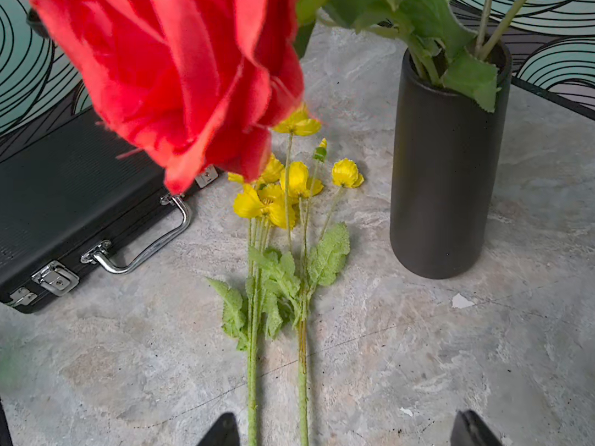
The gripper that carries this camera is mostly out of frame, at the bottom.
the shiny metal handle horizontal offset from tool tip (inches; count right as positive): -11.1
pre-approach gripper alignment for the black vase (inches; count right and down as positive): [2.9, -0.9]
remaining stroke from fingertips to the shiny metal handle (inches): 11.8
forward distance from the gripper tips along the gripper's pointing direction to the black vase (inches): 7.7
